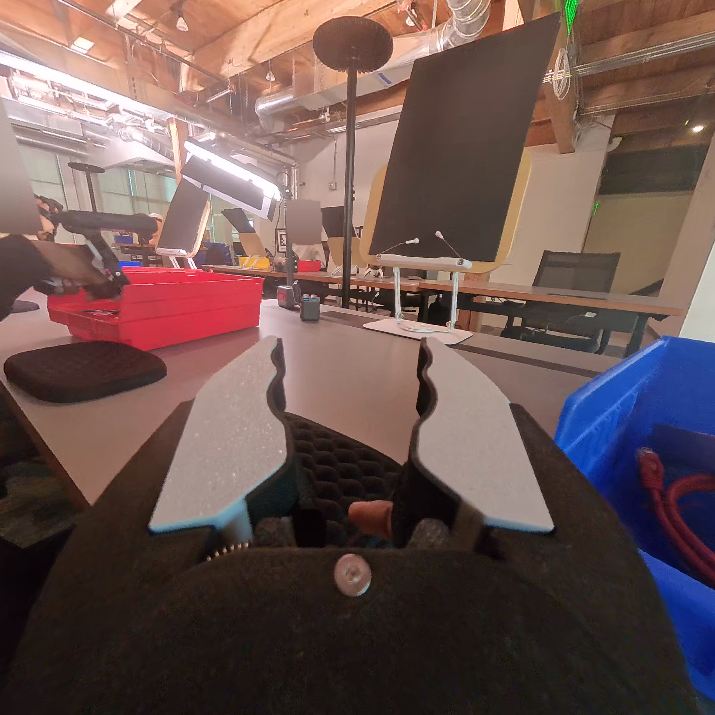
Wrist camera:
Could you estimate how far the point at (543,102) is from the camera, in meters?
The point at (543,102) sits about 4.706 m away.
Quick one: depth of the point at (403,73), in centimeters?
Roughly 318.8 cm from the viewpoint.
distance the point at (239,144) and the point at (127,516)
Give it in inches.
Somewhere around 243.0 in.
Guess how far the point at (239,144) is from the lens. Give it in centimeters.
490.9 cm from the camera.
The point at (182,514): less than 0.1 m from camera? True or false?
True.
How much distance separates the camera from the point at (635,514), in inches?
The depth is 8.7 in.
